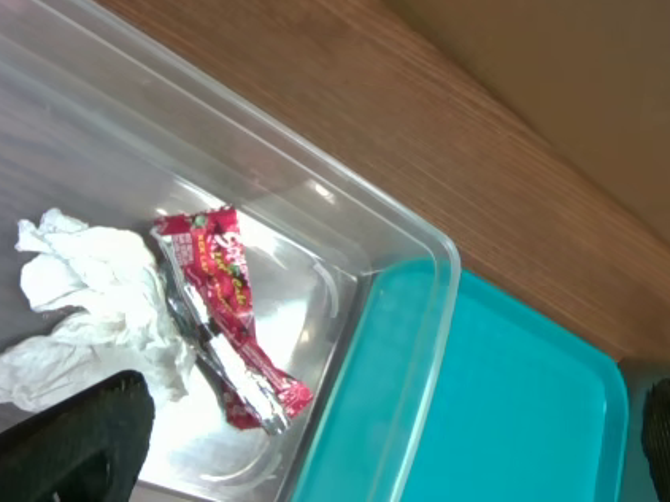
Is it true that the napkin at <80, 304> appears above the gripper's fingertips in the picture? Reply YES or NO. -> YES.
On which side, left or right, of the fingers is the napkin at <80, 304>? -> Compared with the jaws, the napkin at <80, 304> is off to the left.
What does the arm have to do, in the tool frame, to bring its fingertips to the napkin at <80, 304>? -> Using the gripper's own axes, the move from the fingertips to the napkin at <80, 304> is 16.5 centimeters to the left, 8.5 centimeters down and 14.7 centimeters forward.
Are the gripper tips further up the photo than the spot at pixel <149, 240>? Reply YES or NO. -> NO.
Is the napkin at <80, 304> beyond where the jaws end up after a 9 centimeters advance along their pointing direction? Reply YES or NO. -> YES
